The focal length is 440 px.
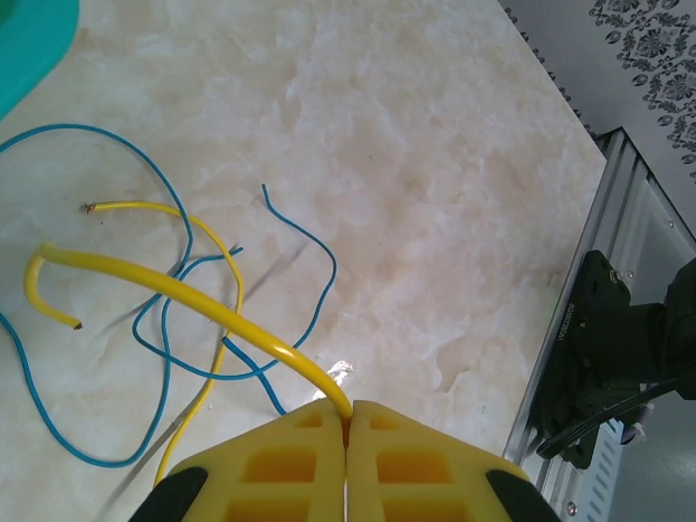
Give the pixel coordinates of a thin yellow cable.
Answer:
(140, 205)

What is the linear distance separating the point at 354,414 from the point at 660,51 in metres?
0.577

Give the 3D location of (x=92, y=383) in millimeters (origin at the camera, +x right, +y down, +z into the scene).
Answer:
(-110, 53, 185)

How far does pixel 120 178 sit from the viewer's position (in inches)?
8.29

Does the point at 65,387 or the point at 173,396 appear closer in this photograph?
the point at 65,387

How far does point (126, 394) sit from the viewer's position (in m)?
0.192

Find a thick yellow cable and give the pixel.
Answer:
[218,310]

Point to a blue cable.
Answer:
(77, 127)

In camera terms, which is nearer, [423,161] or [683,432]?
[423,161]

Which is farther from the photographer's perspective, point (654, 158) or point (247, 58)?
point (654, 158)

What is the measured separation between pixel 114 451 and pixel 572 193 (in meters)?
0.444

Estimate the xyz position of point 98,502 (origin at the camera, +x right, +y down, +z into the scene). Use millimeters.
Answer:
(-102, 99, 177)

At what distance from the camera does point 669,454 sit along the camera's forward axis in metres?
0.435

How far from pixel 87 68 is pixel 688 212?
2.233 ft

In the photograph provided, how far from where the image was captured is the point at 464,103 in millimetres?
379

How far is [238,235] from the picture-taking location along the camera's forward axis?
0.780ft

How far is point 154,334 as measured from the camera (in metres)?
0.204

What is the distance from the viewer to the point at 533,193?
0.406m

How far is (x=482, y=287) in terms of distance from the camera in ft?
1.104

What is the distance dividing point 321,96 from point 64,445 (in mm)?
239
